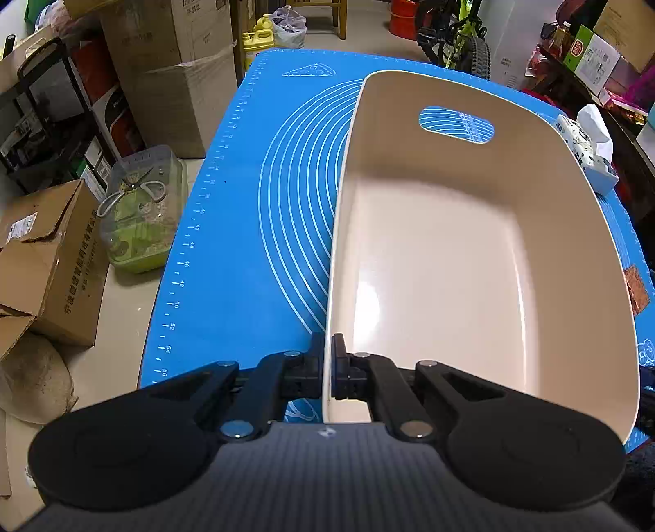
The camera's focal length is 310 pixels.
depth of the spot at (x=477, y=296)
It's about 25.3 cm away.
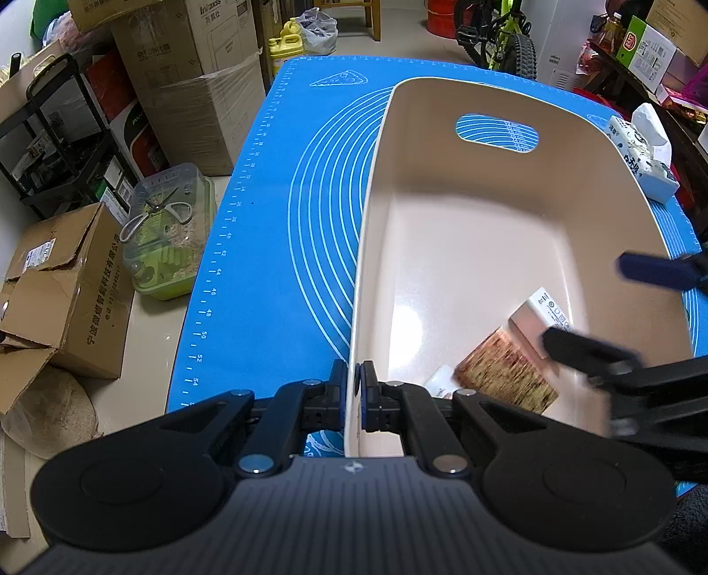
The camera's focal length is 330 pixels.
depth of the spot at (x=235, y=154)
It's about 89.6 cm away.
